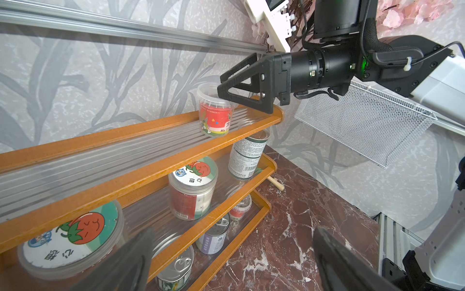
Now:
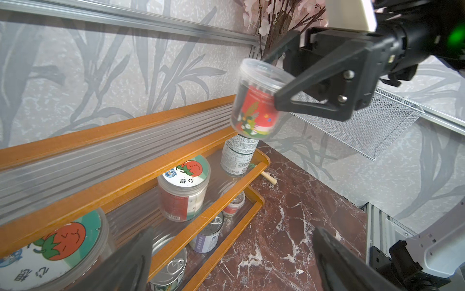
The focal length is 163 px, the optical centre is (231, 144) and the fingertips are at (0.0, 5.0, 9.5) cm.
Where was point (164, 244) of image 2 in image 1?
[172, 241]
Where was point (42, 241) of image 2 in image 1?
[68, 227]
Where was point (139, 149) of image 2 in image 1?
[153, 148]
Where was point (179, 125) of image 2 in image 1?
[189, 128]
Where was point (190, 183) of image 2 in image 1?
[198, 182]
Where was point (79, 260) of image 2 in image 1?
[99, 246]
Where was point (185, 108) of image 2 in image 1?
[196, 113]
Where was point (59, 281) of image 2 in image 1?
[82, 262]
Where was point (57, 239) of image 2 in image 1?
[81, 226]
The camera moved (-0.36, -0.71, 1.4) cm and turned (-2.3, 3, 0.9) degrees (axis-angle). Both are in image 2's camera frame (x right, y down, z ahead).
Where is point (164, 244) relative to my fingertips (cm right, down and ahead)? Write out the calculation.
In image 1: (172, 241)
Lens distortion: small
Without the rotation = (172, 241) rotated by (2.3, -3, -0.9) degrees = (165, 235)
Disparity in y = 235 - 244 = -9 px, too small to triangulate
Depth by eye: about 25.7 cm
Right of the camera: about -10.6 cm
Down from the camera: about 14.7 cm
Offset = (right, down, depth) - fingertips = (-10.6, 14.7, 25.7) - (0.0, 5.0, 9.5) = (-10.6, 9.7, 16.2) cm
Is that point where the fingertips would close? no
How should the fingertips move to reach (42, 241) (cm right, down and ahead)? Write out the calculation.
In image 1: (68, 227)
Lens distortion: small
Without the rotation = (68, 227) rotated by (2.3, -3, -0.9) degrees = (55, 226)
Disparity in y = 226 - 241 = -15 px
Pixels from centre = 226 - 144 = 82 px
Depth = (focal length * move down - pixels from centre * move ahead) / disparity = (163 * (-0.71) - 82 * 1.4) / (-15) = (-115.73 - 114.8) / (-15) = -230.53 / (-15) = 15.4 cm
Right of the camera: about -17.9 cm
Down from the camera: about 8.5 cm
Offset = (right, down, depth) - fingertips = (-17.9, 8.5, 15.4) - (0.0, 5.0, 9.5) = (-17.9, 3.5, 5.9) cm
Is that point where the fingertips would close? no
